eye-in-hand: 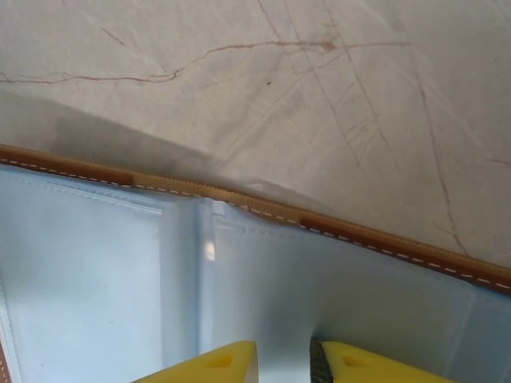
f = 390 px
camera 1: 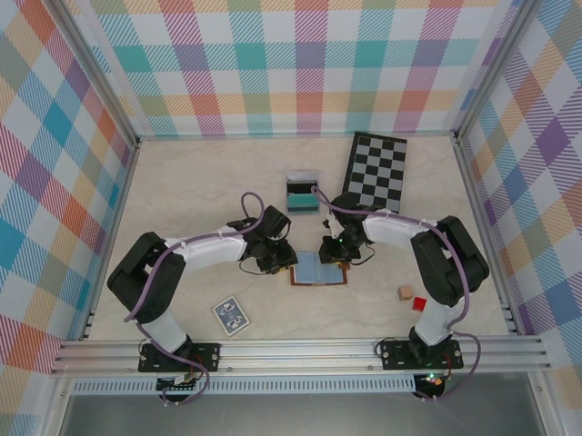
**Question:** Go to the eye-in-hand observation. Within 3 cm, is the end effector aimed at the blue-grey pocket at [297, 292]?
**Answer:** yes

